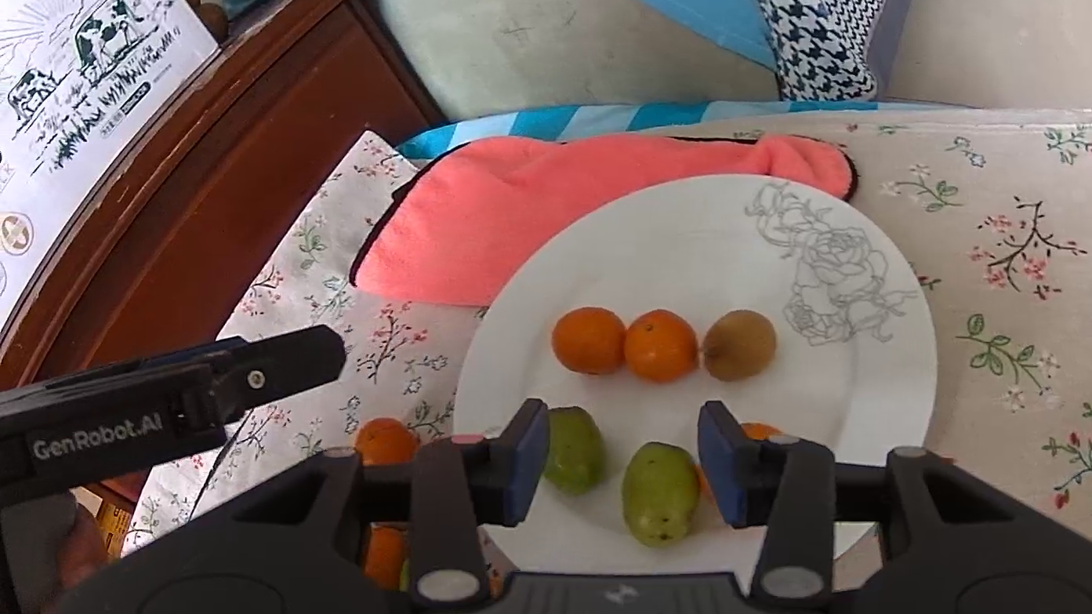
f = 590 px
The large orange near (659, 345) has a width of 0.029m.
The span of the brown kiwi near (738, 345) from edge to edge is 0.029m.
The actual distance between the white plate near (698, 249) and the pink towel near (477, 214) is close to 0.135m.
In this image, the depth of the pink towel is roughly 0.333m.
